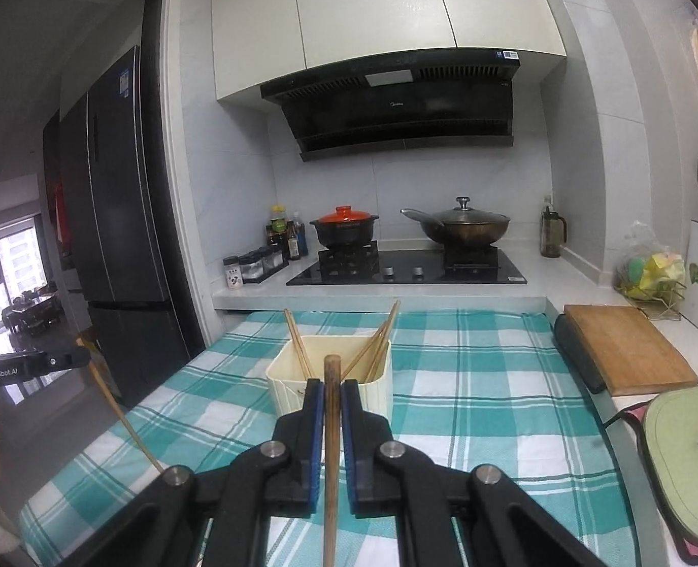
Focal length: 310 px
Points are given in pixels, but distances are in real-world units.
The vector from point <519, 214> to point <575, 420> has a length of 1011mm.
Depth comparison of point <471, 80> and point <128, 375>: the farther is point <128, 375>.
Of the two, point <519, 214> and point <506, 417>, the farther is point <519, 214>.
